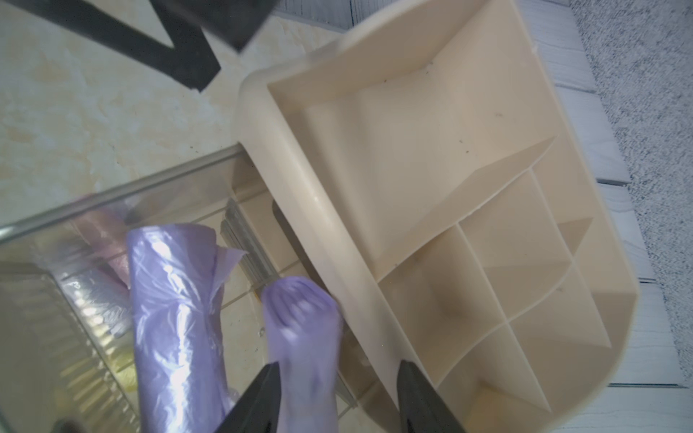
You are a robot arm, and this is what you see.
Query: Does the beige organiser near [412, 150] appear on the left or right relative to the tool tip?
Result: Right
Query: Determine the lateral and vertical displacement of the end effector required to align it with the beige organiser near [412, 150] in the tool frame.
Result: Right 4.1 cm / up 6.2 cm
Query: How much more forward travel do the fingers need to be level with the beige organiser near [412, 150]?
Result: 8.9 cm
